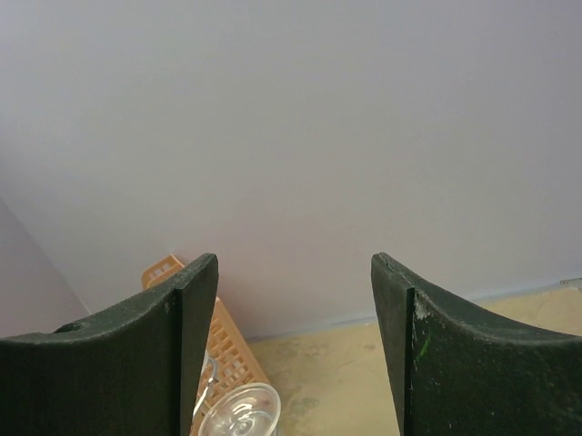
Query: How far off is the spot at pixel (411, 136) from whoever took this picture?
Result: 0.622 m.
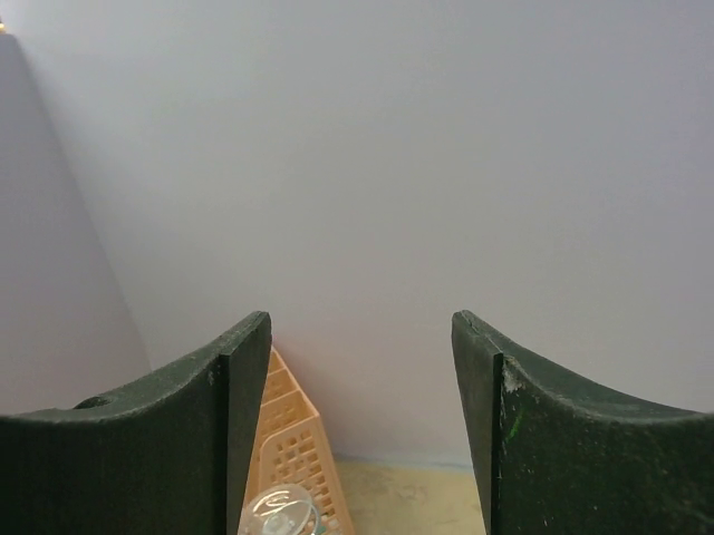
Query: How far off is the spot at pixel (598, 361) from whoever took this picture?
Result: 0.662 m.
